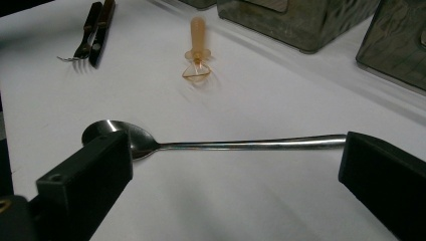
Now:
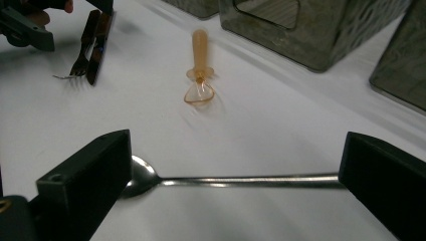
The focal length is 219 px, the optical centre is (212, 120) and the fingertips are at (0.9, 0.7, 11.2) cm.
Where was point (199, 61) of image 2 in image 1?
[197, 44]
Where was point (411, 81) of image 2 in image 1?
[395, 59]
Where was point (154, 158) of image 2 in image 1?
[152, 127]
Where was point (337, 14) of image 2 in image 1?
out of view
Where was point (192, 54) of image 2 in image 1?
[190, 39]
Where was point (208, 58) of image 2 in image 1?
[205, 42]
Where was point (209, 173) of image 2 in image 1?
[204, 138]
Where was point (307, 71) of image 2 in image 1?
[299, 53]
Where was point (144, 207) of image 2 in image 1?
[143, 168]
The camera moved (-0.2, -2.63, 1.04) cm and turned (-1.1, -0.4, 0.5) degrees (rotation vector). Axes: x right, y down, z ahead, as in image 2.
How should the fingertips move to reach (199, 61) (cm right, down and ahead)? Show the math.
In image 1: (197, 44)
Lens distortion: small
With the camera's turn undone = (197, 44) rotated by (1.1, 0.4, -0.5) degrees = (198, 39)
Shift in y = 39 - 61 = -22 px
Pixels from centre = 39 - 120 = -81 px
Depth = (focal length · move down - pixels from centre · move ahead) / shift = (219 · (-2.63) - (-81) · 1.04) / (-22) = (-575.97 - (-84.24)) / (-22) = -491.73 / (-22) = 22.4 cm
Right of the camera = (x - centre x) · depth / focal length = (199 - 212) · 22.4 / 219 = -1.3 cm
Down from the camera = (y - centre y) · depth / focal length = (61 - 120) · 22.4 / 219 = -6.0 cm
Offset = (right, down, depth) - fingertips = (-1.3, -6.0, 22.4) - (0.9, 0.7, 11.2) = (-2.2, -6.7, 11.2) cm
Would the fingertips close on that exact spot? no
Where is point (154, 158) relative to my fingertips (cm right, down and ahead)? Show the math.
In image 1: (152, 127)
Lens distortion: small
With the camera's turn undone = (152, 127) rotated by (1.1, 0.4, -0.5) degrees = (154, 123)
Shift in y = 123 - 158 = -35 px
Pixels from centre = 123 - 120 = 3 px
Depth = (focal length · move down - pixels from centre · move ahead) / shift = (219 · (-2.63) - 3 · 1.04) / (-35) = (-575.97 - 3.12) / (-35) = -579.09 / (-35) = 16.5 cm
Right of the camera = (x - centre x) · depth / focal length = (154 - 212) · 16.5 / 219 = -4.4 cm
Down from the camera = (y - centre y) · depth / focal length = (158 - 120) · 16.5 / 219 = 2.9 cm
Offset = (right, down, depth) - fingertips = (-4.4, 2.9, 16.5) - (0.9, 0.7, 11.2) = (-5.3, 2.2, 5.3) cm
Would the fingertips close on that exact spot? no
